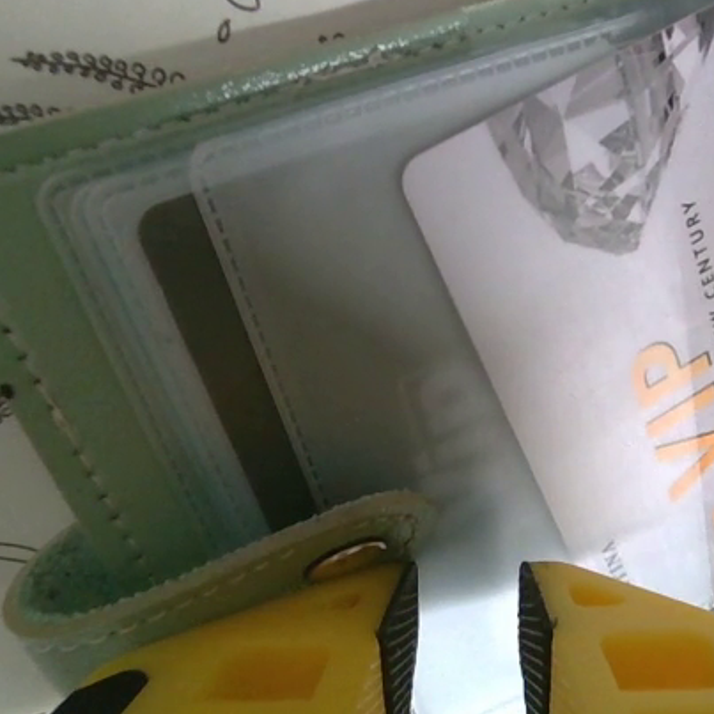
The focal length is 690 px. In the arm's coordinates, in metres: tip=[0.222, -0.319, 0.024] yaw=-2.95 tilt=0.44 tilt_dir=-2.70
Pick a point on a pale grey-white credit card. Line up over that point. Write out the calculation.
Pale grey-white credit card: at (642, 268)
Going straight down, the gripper lands at: (456, 578)
Gap right in the image: about 0.026 m
Gap up in the image: about 0.042 m
Image right, in the arm's axes = (cos(yaw), sin(yaw)) = (cos(-2.95), sin(-2.95)) = (-0.982, -0.190)
Image up, in the arm's axes = (-sin(yaw), cos(yaw)) = (0.190, -0.982)
Move = gap right * image right + gap up * image up = 0.026 * (-0.982, -0.190) + 0.042 * (0.190, -0.982) = (-0.018, -0.046) m
New position = tip + move = (0.222, -0.319) + (-0.018, -0.046) = (0.204, -0.365) m
Distance to move = sqrt((-0.018)^2 + (-0.046)^2) = 0.049 m
Lined up to begin with (within 0.02 m)? 0.049 >= 0.02, so no
